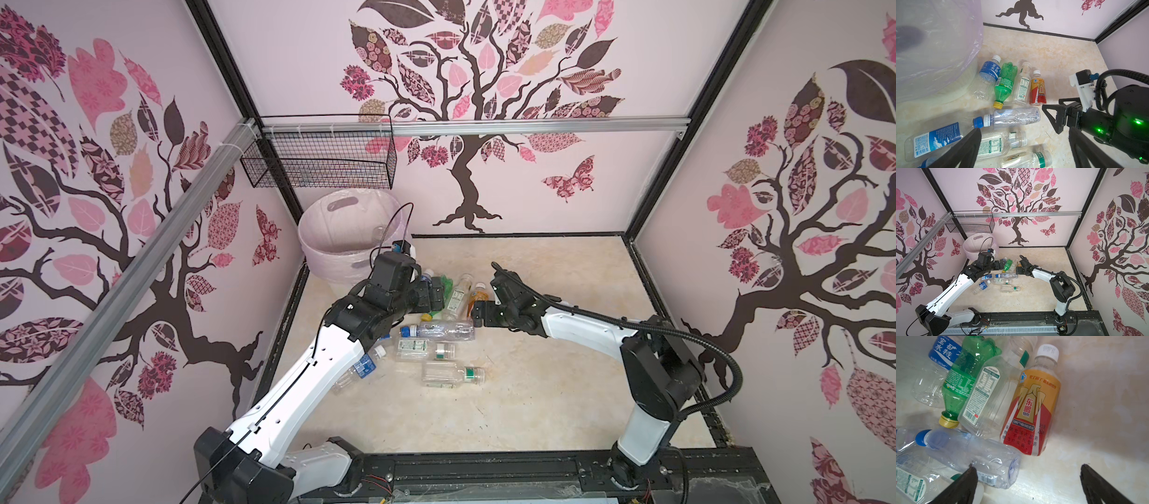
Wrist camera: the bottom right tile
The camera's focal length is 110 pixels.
From the tips of the fingers, how far is it to the orange-red bottle seen at <1034, 405>? About 0.062 m
